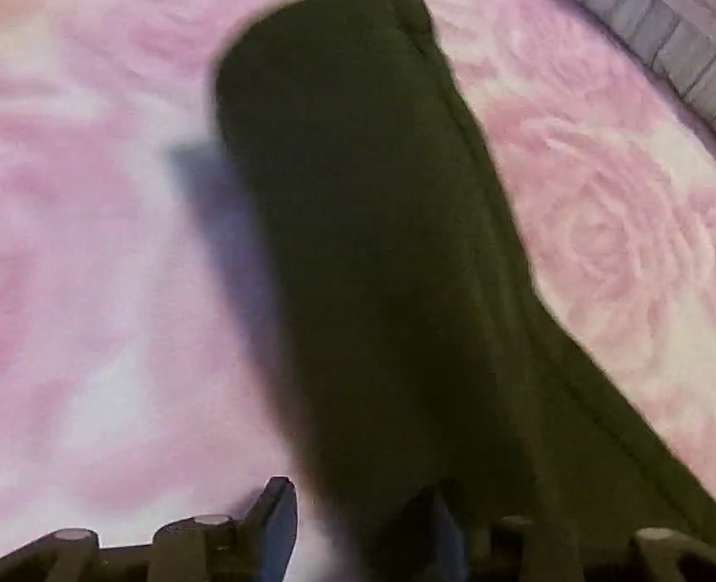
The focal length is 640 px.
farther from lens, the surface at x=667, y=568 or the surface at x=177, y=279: The surface at x=177, y=279.
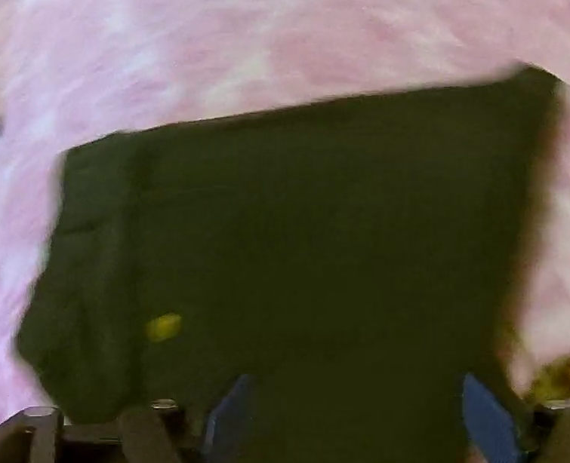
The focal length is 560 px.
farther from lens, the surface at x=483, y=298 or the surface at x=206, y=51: The surface at x=206, y=51.
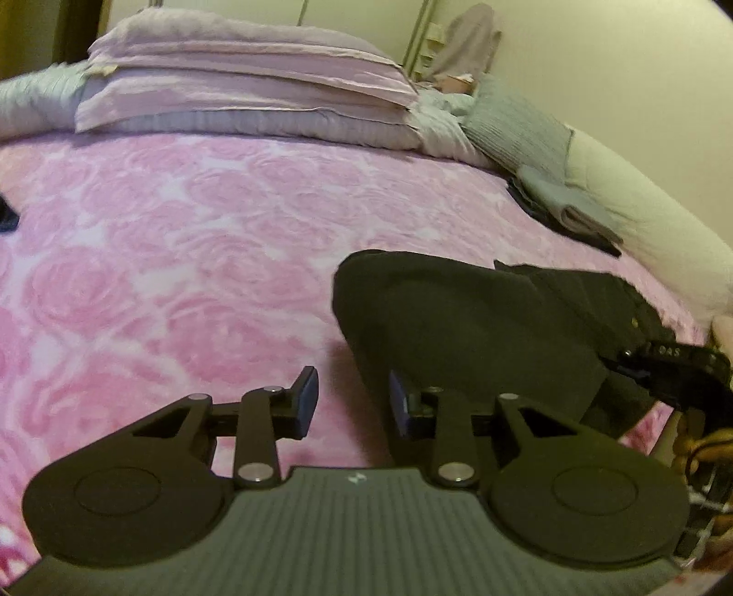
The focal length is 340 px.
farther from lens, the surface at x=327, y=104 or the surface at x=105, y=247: The surface at x=327, y=104.
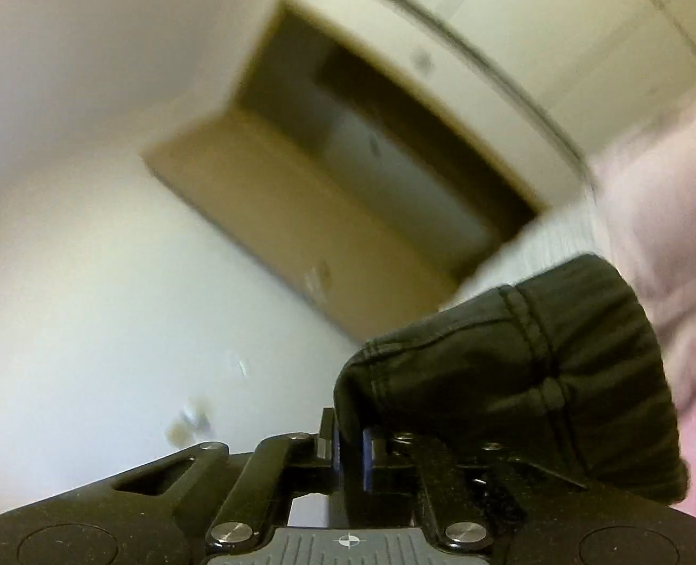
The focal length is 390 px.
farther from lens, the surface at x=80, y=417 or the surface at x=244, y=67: The surface at x=244, y=67.
